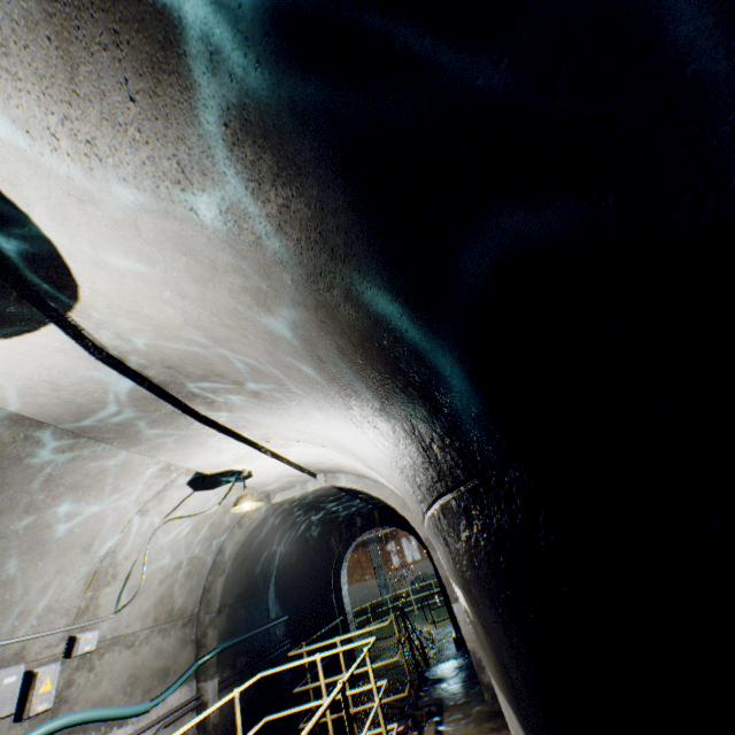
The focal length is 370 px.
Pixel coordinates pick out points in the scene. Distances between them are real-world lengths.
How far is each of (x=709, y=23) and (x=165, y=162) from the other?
142 centimetres

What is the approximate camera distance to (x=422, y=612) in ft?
69.9

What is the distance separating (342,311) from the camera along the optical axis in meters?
1.27

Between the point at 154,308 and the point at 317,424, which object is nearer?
the point at 154,308

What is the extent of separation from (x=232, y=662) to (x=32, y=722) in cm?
388

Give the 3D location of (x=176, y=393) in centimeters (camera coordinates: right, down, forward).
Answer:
(-168, 23, 322)

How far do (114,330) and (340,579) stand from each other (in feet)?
41.6

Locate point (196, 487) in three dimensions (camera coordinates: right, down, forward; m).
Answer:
(-2.45, 1.72, 5.27)

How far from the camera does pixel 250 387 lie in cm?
291

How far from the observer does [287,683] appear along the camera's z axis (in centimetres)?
923

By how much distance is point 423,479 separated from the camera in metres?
1.45

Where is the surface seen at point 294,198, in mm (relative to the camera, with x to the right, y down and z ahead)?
(-225, -524, 1136)

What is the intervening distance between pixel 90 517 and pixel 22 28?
4575 millimetres

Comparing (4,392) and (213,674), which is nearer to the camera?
(4,392)

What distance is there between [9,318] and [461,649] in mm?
13449

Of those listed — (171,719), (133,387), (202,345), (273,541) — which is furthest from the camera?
(273,541)

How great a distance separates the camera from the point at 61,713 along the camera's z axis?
13.0ft

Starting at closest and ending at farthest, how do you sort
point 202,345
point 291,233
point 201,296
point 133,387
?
point 291,233
point 201,296
point 202,345
point 133,387

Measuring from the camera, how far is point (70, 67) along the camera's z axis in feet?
3.62

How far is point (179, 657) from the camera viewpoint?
5.75 meters

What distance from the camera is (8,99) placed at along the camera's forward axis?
47.3 inches

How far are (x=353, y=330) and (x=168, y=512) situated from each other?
5.21 meters

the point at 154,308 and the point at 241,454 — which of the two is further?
the point at 241,454
